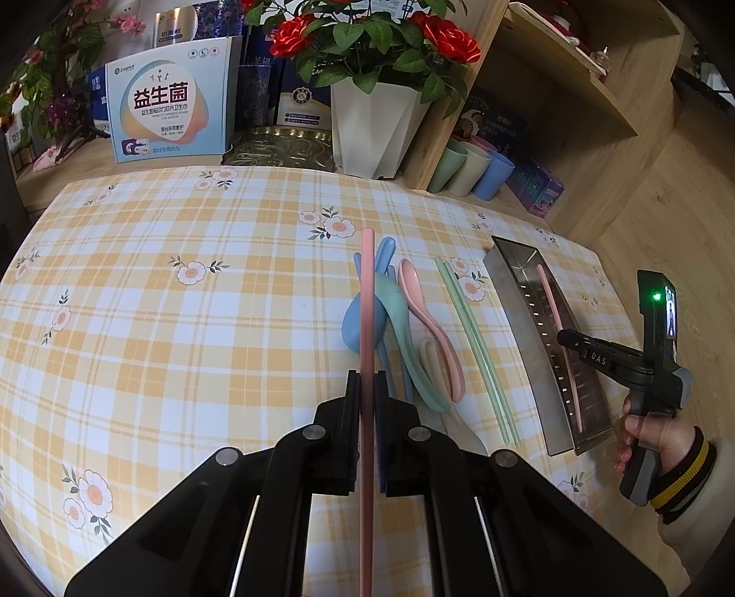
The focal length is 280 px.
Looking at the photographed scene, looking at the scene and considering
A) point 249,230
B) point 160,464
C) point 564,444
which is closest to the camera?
point 160,464

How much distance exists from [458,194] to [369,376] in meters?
0.513

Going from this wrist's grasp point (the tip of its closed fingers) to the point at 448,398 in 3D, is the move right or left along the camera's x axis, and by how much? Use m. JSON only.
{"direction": "right", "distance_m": 0.072}

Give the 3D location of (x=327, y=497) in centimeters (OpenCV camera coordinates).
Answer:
(-2.6, 13.3, 16.2)

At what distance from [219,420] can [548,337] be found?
14.56 inches

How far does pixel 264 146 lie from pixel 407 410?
0.561m

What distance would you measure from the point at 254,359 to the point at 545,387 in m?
0.276

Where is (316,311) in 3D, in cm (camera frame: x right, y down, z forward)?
(-4.4, 0.5, 25.1)

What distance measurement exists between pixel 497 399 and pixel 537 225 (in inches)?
21.09

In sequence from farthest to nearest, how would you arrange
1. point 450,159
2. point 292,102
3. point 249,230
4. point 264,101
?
point 292,102
point 264,101
point 450,159
point 249,230

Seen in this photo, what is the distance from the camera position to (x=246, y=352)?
21.1 cm

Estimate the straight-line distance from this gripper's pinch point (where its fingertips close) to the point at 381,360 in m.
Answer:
0.106

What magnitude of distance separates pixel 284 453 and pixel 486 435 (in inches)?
8.37

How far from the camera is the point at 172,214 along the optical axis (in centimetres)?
27.6

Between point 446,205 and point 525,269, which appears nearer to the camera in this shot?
point 525,269

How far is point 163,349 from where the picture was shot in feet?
0.617

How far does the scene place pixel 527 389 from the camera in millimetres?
259

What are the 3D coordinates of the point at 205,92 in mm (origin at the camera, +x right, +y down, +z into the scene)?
(-272, -360, 318)

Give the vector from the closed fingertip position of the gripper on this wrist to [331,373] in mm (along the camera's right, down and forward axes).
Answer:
(-27, 19, 90)

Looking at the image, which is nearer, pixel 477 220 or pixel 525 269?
pixel 525 269

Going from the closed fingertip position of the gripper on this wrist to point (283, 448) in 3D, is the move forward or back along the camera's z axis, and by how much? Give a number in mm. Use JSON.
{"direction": "back", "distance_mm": 60}

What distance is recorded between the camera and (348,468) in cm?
6.8

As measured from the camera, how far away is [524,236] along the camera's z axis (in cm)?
46.7

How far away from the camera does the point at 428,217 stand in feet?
1.298

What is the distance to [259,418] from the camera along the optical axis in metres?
0.184

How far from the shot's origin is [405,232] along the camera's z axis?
0.356m

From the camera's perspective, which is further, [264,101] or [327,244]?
[264,101]
